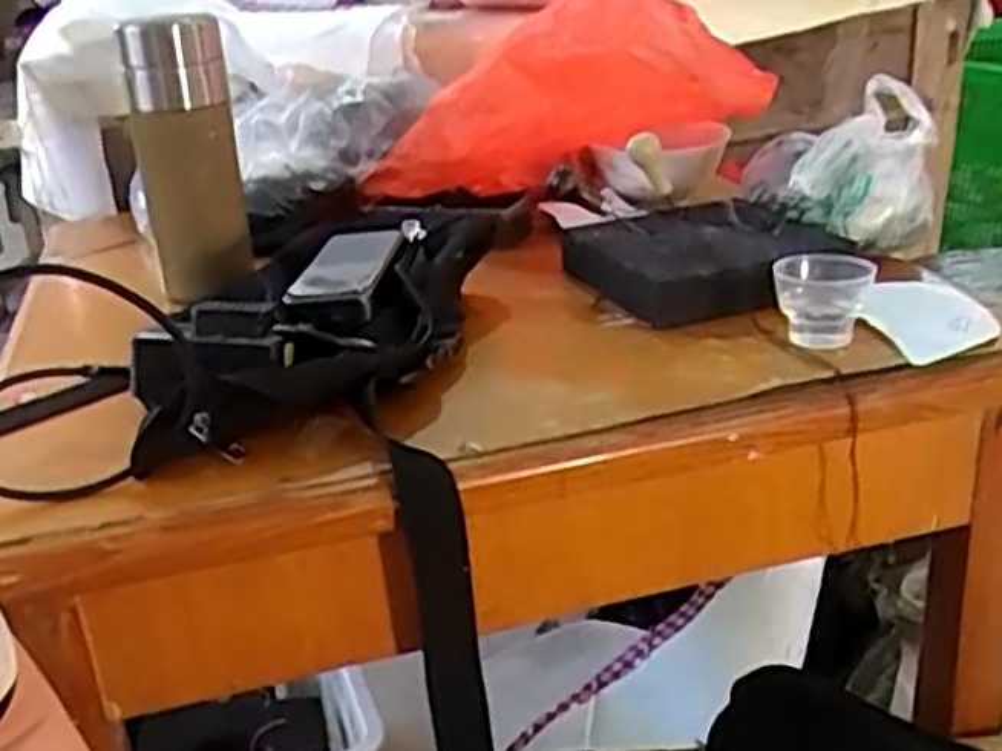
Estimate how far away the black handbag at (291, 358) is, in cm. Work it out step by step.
Opposite edges: (129, 377), (493, 245)
Actual span ≈ 22.8 cm
Span in pixels = √((493 - 129)² + (377 - 245)²) = 387 px
Focal length ≈ 1060 px
Depth = focal length · actual span / span in pixels = 1060 · 22.8 / 387 = 62.4 cm
